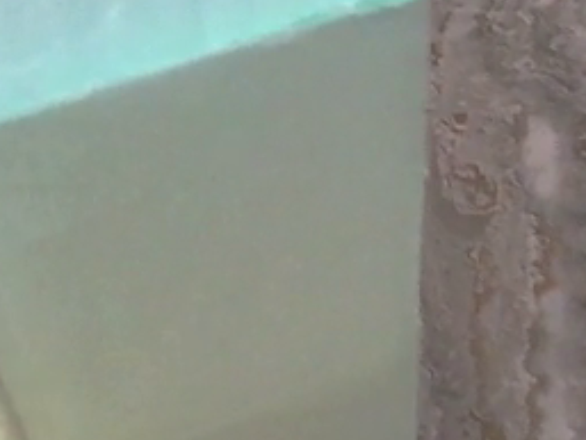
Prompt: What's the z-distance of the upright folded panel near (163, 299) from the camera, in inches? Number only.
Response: 3.0

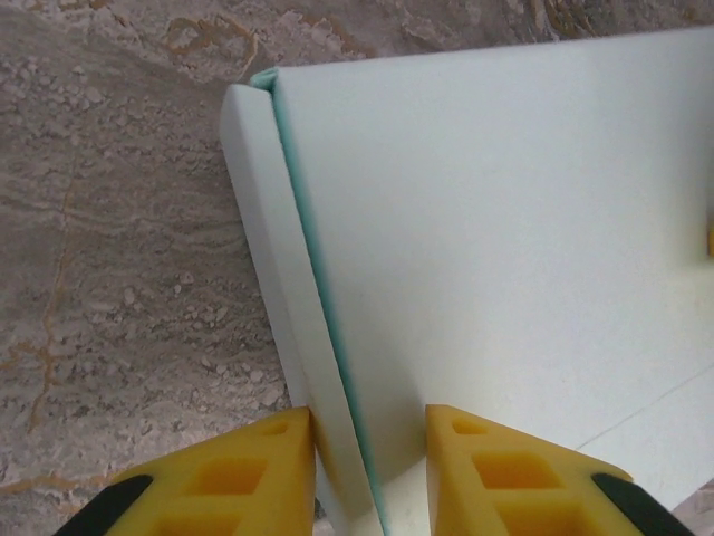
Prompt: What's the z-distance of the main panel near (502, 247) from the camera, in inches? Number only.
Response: 4.1

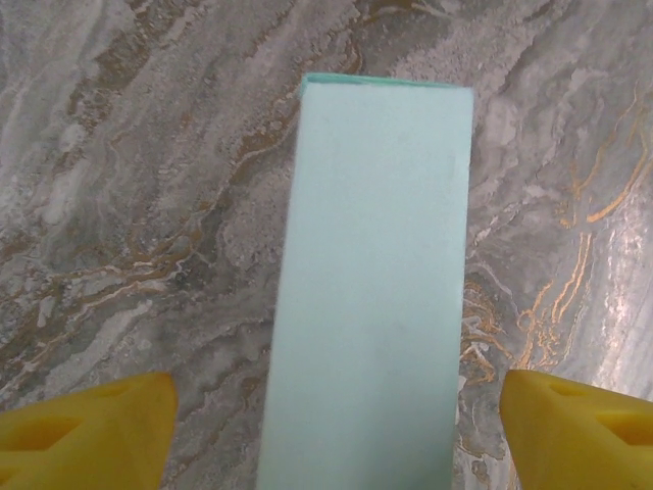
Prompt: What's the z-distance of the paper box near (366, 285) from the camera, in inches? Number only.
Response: 3.4

